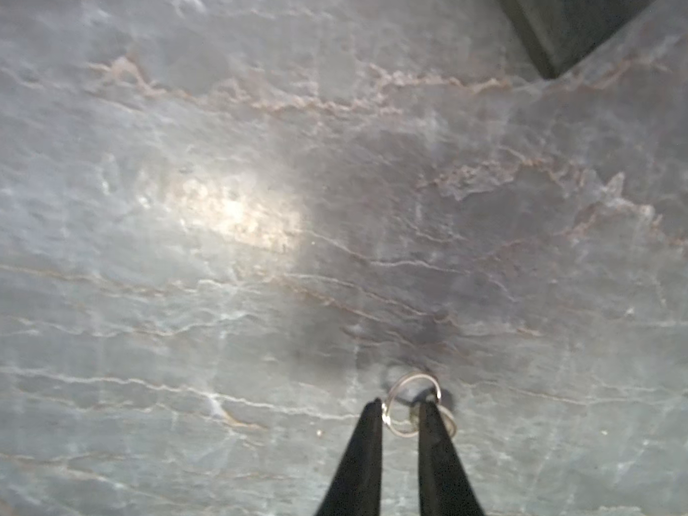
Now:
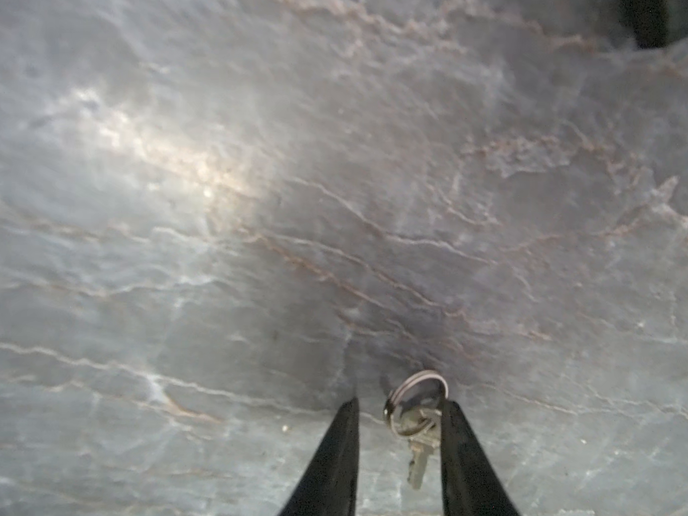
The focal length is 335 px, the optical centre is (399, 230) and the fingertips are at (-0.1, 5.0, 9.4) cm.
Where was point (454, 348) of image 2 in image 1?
[450, 350]
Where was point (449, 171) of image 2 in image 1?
[410, 203]
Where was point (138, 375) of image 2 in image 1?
[202, 395]
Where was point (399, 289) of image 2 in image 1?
[390, 304]
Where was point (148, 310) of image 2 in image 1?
[202, 343]
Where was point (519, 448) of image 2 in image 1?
[538, 442]
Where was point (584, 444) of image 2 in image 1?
[606, 435]
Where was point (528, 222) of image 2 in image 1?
[490, 233]
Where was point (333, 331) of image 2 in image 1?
[343, 345]
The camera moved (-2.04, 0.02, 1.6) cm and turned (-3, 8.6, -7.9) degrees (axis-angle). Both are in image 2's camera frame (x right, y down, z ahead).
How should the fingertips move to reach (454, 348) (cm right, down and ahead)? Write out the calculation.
Match in image 1: (450, 350)
Lens distortion: small
With the camera's turn undone = (450, 350) rotated by (3, -8.6, 7.9) degrees = (384, 332)
Parallax in x = 384 - 454 = -70 px
Pixels from centre = 384 - 399 = -15 px
Depth = (focal length * move right - pixels from centre * move ahead) / parallax = (335 * (-2.04) - (-15) * 1.6) / (-70) = (-683.4 - (-24)) / (-70) = -659.4 / (-70) = 9.4 cm
Right of the camera ≈ 1.6 cm
Down from the camera ≈ 3.1 cm
Offset = (right, down, depth) - fingertips = (1.6, 3.1, 9.4) - (-0.1, 5.0, 9.4) = (1.7, -1.9, 0.0) cm
Between the fingers? maybe
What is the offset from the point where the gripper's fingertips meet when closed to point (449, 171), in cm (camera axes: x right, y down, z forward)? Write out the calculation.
Match in image 1: (410, 203)
Lens distortion: small
With the camera's turn undone = (410, 203) rotated by (3, -8.6, 7.9) degrees = (364, 183)
Parallax in x = 364 - 449 = -85 px
Pixels from centre = 364 - 399 = -35 px
Depth = (focal length * move right - pixels from centre * move ahead) / parallax = (335 * (-2.04) - (-35) * 1.6) / (-85) = (-683.4 - (-56)) / (-85) = -627.4 / (-85) = 7.4 cm
Right of the camera = (x - centre x) * depth / focal length = (449 - 399) * 7.4 / 335 = 1.1 cm
Down from the camera = (y - centre y) * depth / focal length = (171 - 230) * 7.4 / 335 = -1.3 cm
Offset = (right, down, depth) - fingertips = (1.1, -1.3, 7.4) - (-0.1, 5.0, 9.4) = (1.2, -6.3, -2.0) cm
Between the fingers? no
